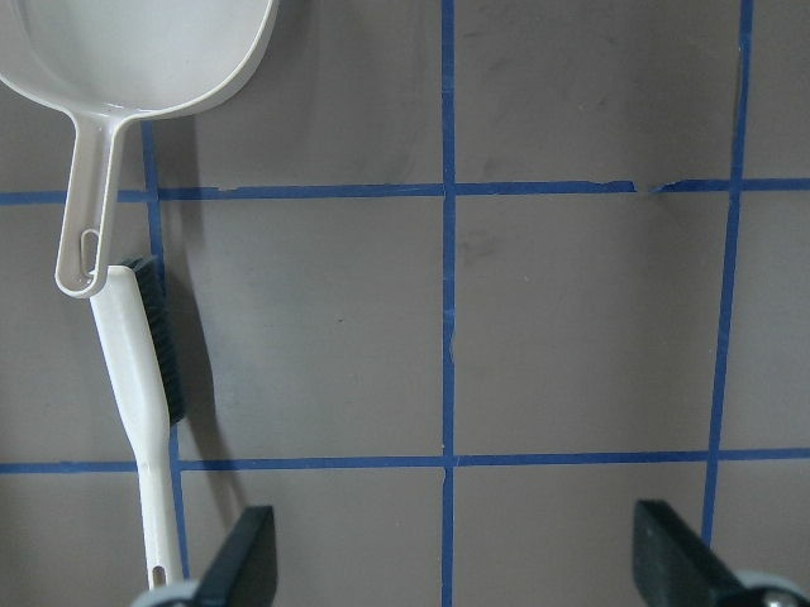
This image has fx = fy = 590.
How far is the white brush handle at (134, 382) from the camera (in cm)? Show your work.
True size ≈ 25.9 cm
Edge pixels: (111, 266), (175, 580)
Size in the image = √((175 - 111)² + (580 - 266)²) = 320 px
Distance from the camera = focal length × true size / size in the image = 590 × 25.9 / 320 = 47.8 cm
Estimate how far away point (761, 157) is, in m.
0.479
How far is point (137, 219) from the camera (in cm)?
48.4
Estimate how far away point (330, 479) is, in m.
0.526
